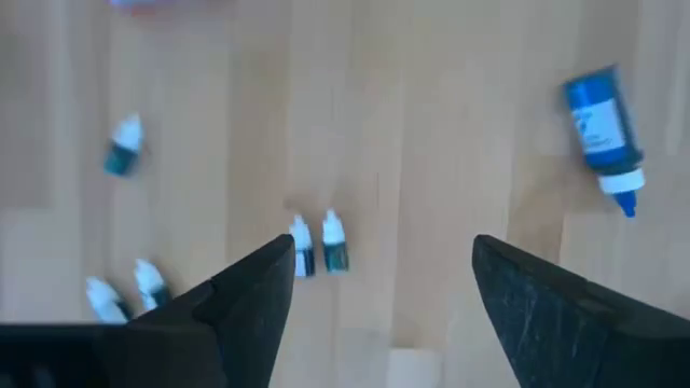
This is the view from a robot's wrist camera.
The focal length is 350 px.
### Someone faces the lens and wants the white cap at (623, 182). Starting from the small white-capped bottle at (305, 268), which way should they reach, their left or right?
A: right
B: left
B

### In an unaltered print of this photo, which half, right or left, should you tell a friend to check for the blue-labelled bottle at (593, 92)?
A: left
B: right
B

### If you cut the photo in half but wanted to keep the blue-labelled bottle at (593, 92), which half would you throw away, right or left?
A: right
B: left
B

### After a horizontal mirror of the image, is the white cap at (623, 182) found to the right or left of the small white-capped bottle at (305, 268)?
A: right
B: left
B

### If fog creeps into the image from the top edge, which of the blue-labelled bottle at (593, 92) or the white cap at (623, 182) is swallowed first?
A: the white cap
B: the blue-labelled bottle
B

